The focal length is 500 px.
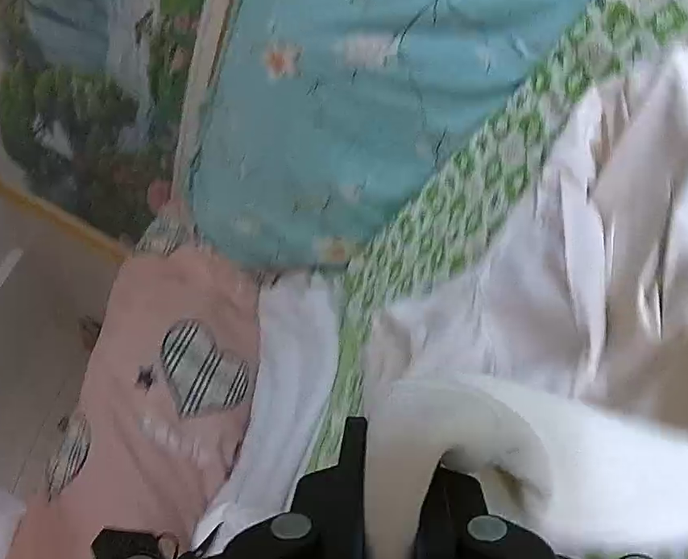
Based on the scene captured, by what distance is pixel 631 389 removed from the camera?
8.20 inches

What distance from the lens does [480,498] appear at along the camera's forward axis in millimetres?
85

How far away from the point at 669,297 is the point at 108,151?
1.46 meters

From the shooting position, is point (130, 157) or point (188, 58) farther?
point (130, 157)

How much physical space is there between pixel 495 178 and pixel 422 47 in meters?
0.18

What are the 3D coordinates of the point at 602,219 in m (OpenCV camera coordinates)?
(0.178, -0.044, 0.310)

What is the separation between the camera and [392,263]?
746mm

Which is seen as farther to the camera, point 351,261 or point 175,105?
point 175,105

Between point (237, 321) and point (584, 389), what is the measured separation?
906mm

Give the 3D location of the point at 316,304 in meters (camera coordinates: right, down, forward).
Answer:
(-0.053, 0.047, 0.947)

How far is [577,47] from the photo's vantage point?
408 millimetres

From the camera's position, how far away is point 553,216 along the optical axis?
1.077 feet

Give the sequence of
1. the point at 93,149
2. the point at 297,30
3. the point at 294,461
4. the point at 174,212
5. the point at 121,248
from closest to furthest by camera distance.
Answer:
the point at 297,30 < the point at 294,461 < the point at 174,212 < the point at 93,149 < the point at 121,248

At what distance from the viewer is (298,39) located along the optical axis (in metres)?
0.58

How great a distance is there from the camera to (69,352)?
2.86 metres

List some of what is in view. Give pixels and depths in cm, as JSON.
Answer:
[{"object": "garment", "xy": [616, 273], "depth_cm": 27.0}]

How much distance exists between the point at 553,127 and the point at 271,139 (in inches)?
16.98

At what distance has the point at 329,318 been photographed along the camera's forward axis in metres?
0.92
